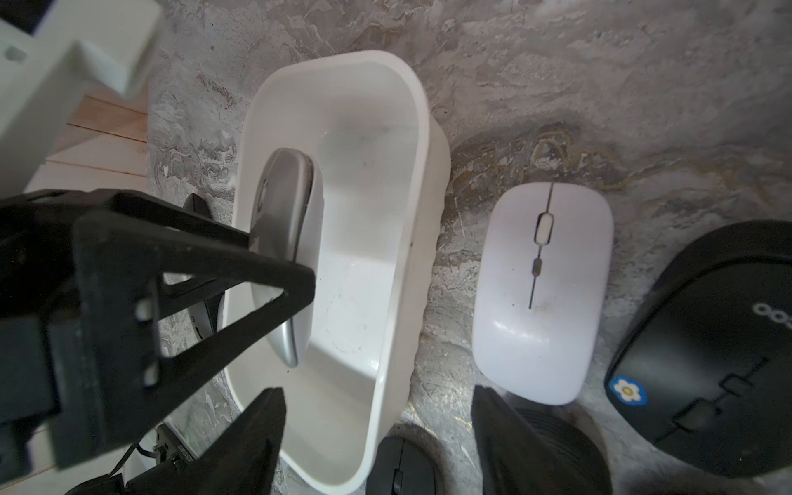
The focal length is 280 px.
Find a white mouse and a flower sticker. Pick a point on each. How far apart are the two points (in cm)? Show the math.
White mouse: pixel (541, 291), depth ≈ 13.8 cm
Flower sticker: pixel (629, 391), depth ≈ 12.6 cm
Offset in the image plane ≈ 5.2 cm
Depth offset = 13.8 − 12.6 = 1.2 cm
Distance = √(offset in the image plane² + depth offset²) = √(5.2² + 1.2²) = 5.3 cm
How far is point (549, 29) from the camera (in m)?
0.158
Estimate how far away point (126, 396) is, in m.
0.080
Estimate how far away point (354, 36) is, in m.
0.239
